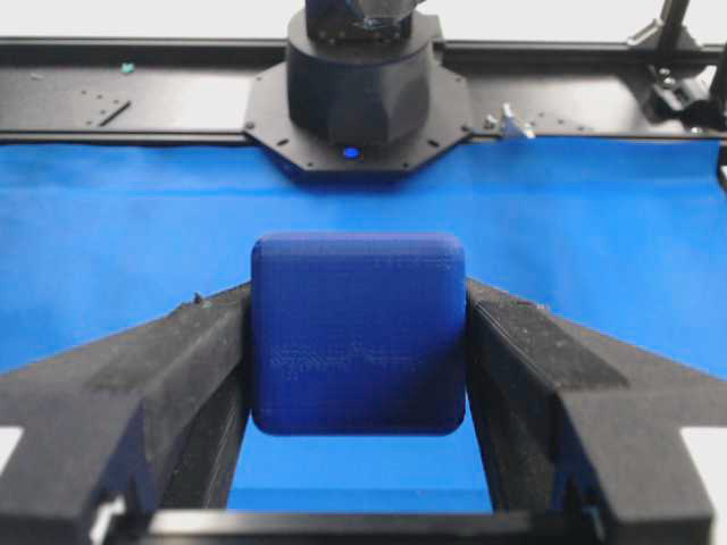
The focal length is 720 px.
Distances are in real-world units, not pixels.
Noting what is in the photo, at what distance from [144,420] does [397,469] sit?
0.345 m

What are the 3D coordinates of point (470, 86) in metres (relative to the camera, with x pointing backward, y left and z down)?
(-0.726, -0.120, -0.182)

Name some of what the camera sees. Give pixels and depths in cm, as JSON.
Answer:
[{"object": "black frame rail", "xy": [138, 108], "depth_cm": 69.9}, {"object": "block", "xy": [358, 346], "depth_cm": 14.3}]

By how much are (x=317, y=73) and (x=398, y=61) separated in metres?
0.065

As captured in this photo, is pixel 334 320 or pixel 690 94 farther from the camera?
pixel 690 94

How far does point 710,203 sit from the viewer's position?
0.597 meters

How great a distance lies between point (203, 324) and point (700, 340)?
0.457 metres

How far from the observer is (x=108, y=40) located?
29.97 inches

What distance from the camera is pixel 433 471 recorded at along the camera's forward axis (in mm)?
425

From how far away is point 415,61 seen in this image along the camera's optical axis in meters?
0.587

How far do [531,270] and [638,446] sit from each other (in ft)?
1.530

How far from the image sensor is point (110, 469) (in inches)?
3.55

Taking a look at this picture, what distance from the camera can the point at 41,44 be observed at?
75.5 centimetres

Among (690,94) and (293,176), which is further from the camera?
(690,94)

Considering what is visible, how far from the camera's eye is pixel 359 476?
422 mm

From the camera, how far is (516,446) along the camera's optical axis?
129 mm

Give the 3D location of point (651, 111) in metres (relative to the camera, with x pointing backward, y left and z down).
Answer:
(-0.699, -0.291, -0.151)

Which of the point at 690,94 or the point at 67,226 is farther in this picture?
the point at 690,94
